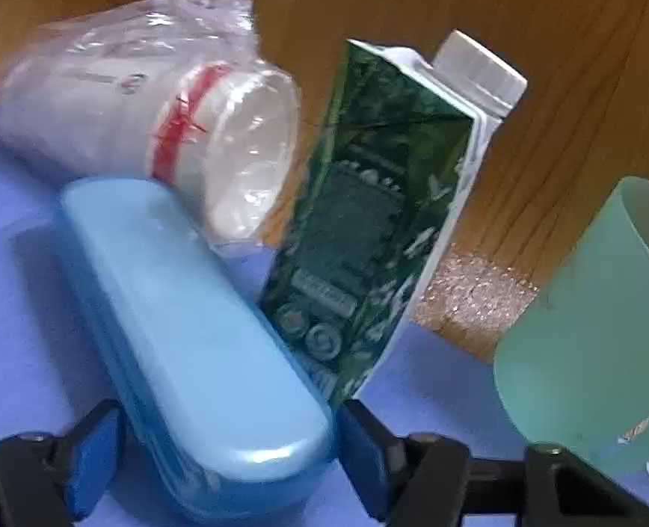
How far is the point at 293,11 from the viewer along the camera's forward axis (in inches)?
11.57

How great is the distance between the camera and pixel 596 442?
189mm

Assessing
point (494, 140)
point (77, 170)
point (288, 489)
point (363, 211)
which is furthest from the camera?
point (494, 140)

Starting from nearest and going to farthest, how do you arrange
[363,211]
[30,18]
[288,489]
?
[288,489] → [363,211] → [30,18]

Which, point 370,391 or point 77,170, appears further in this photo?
point 77,170

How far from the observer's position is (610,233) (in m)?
0.182

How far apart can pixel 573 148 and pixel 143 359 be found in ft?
0.771

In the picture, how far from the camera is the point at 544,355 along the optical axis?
20.9 cm

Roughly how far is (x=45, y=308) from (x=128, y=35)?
145 mm

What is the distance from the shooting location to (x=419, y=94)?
0.150 metres

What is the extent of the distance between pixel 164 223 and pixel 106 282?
4.0 cm

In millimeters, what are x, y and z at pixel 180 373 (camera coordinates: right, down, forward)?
(-36, 28, 135)

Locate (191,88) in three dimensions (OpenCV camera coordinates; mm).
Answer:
(-55, -75, 225)

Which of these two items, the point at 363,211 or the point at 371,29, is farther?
the point at 371,29

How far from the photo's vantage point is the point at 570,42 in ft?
0.805

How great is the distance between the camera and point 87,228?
0.590 feet

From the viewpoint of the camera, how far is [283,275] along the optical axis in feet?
0.610

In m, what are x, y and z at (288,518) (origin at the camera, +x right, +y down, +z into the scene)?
(-0.008, 0.073, 0.149)

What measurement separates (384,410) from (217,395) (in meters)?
0.088

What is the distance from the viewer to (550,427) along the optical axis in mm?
203

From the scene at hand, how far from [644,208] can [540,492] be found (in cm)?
16.4

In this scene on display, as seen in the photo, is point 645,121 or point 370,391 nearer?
point 370,391

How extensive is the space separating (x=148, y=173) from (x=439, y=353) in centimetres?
14.8
